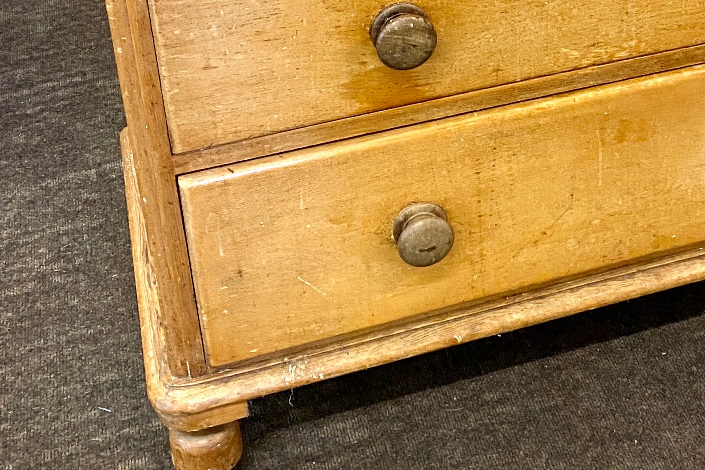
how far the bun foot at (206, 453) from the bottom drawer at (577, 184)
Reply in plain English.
Somewhere around 0.49m.
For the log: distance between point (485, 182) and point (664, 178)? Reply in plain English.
It comes to 0.21m.
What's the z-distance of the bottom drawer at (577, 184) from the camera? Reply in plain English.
It's 1.99m away.
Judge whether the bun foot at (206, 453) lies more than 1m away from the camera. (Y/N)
Y.
